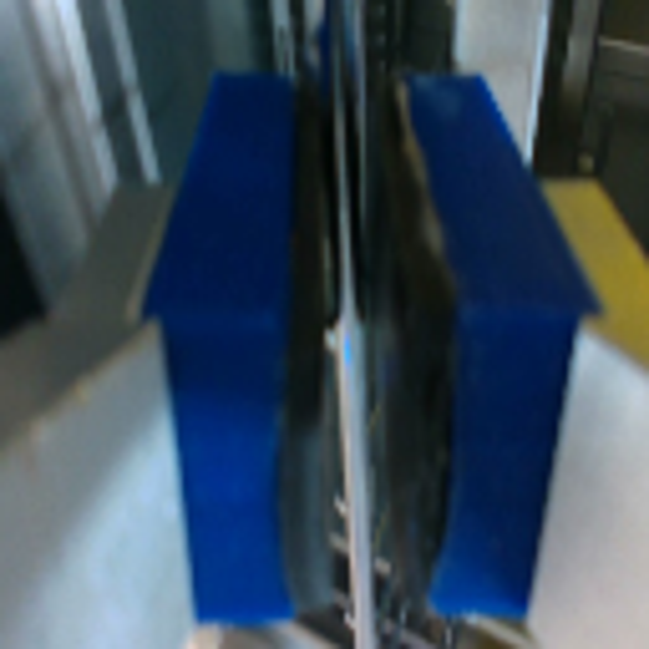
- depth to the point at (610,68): 279 millimetres.
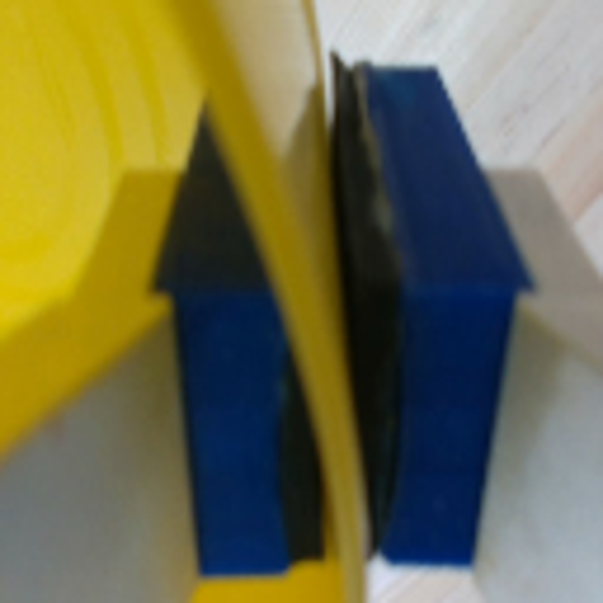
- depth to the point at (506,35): 233 millimetres.
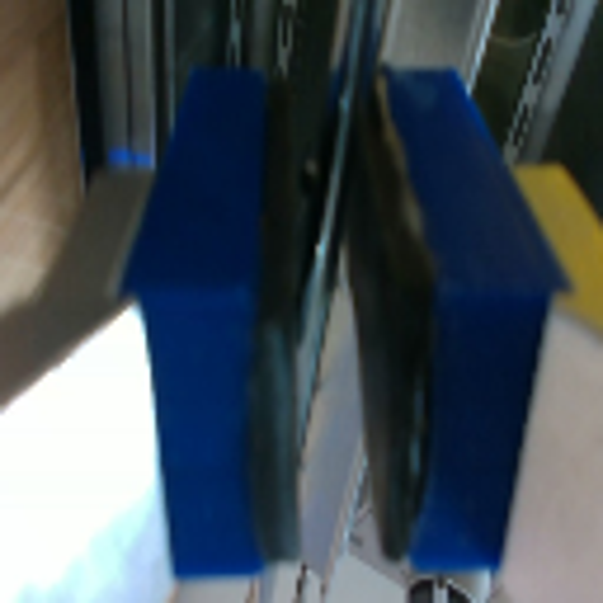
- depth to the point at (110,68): 211 millimetres.
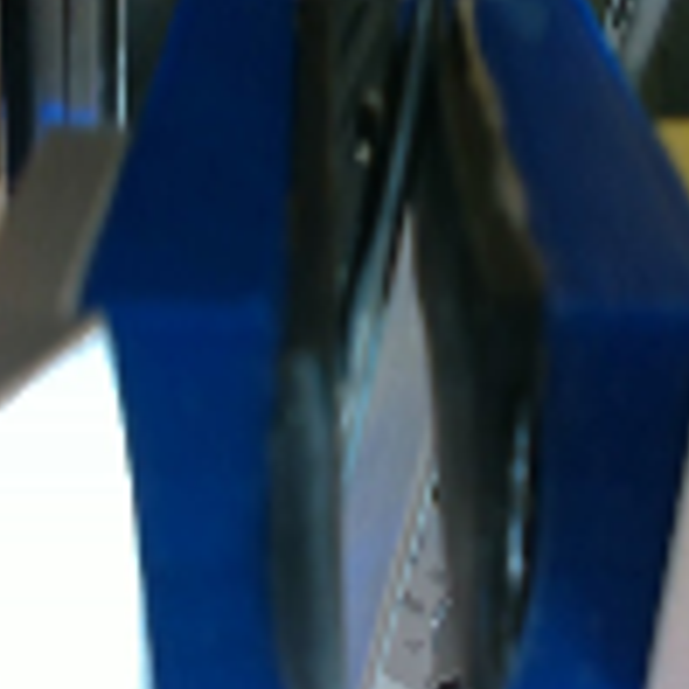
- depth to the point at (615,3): 286 millimetres.
